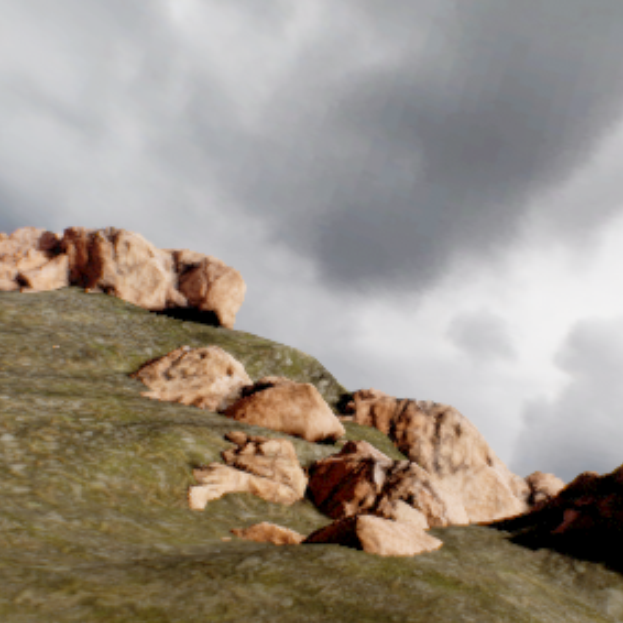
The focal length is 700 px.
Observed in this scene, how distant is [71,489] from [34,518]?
667cm

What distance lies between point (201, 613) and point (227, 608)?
0.60 meters

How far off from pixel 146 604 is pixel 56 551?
6.98m

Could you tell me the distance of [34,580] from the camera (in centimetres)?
1739

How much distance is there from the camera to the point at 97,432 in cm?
4159

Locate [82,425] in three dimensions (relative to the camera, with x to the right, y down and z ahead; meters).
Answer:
(-13.07, 7.00, 42.13)

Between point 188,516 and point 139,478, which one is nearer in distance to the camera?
point 188,516

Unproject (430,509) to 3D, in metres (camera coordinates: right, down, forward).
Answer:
(7.44, 12.42, 41.85)

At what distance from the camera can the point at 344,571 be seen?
18153 millimetres

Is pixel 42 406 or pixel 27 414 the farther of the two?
pixel 42 406

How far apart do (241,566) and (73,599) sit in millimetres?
4281

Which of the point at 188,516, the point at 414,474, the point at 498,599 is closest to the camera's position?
the point at 498,599

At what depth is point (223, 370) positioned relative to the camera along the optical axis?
6803 cm

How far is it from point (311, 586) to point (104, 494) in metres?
19.1

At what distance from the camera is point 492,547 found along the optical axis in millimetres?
22587

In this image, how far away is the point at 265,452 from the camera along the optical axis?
43435 millimetres

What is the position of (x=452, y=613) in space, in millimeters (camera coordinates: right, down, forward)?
(3322, 7113, 15626)

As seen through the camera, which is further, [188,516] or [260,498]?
[260,498]

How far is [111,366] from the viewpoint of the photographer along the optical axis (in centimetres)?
6936

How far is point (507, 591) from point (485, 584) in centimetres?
61

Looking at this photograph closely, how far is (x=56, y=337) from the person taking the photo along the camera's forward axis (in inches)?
2879

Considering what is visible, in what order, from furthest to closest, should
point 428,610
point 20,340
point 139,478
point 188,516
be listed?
point 20,340, point 139,478, point 188,516, point 428,610

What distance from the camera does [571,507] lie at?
25796mm
